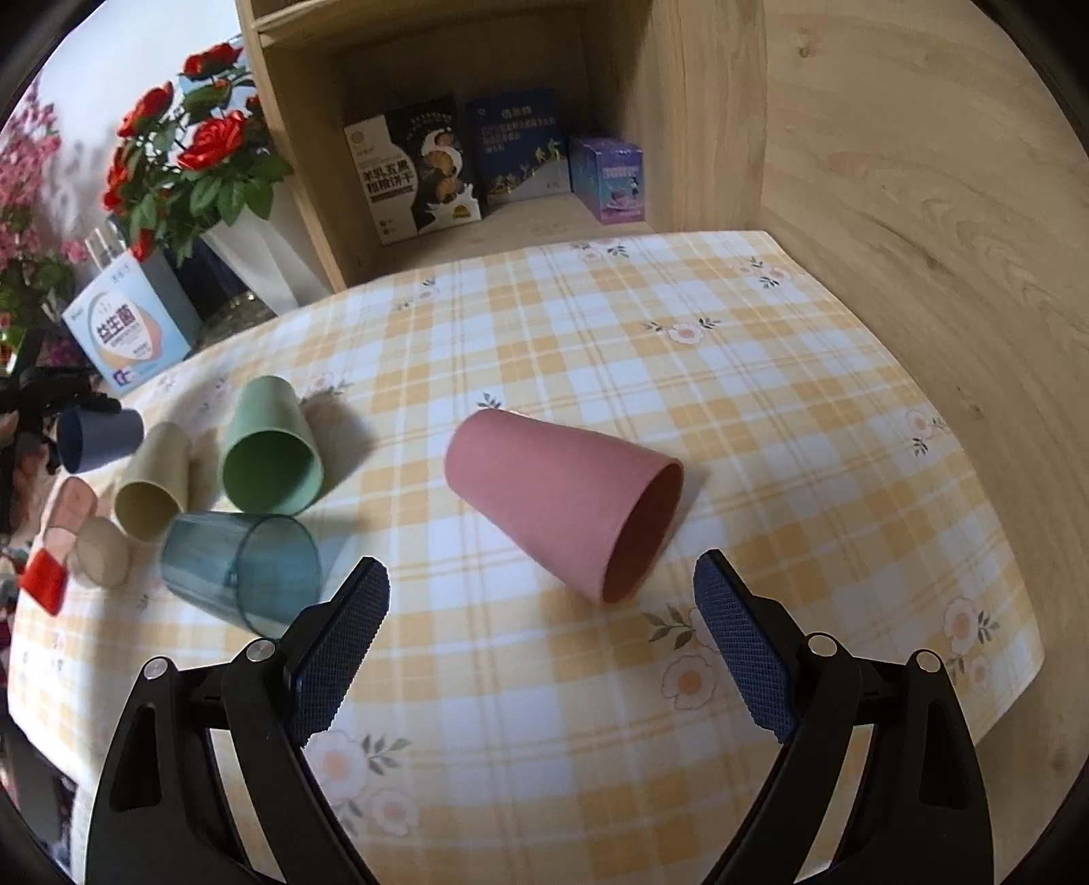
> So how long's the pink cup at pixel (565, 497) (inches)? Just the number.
4.6
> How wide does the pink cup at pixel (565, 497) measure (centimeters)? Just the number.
6.1
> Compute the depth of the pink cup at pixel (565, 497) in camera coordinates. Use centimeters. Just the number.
16.1
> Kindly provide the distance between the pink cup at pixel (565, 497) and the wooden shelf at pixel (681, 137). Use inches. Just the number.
17.4
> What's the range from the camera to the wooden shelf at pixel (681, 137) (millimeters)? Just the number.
352
